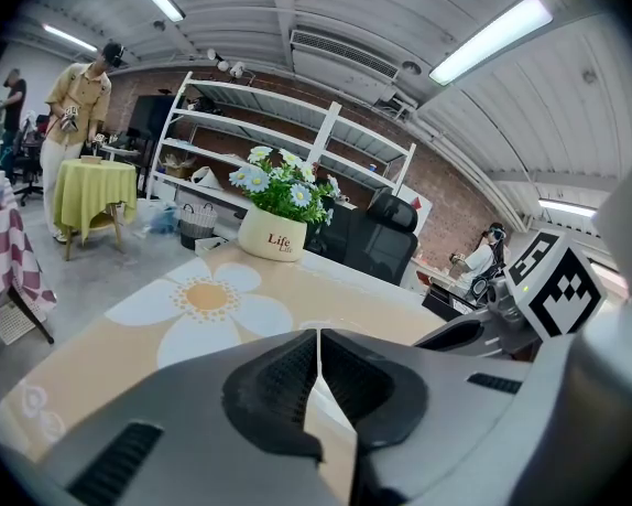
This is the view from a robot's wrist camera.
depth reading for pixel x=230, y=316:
13.9 centimetres
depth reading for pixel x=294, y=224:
27.9 centimetres
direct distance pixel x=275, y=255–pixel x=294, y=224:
6.2 centimetres
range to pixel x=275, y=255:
27.9 centimetres
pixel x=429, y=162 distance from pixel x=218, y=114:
304.8 centimetres
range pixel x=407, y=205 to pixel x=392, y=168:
150.8 centimetres
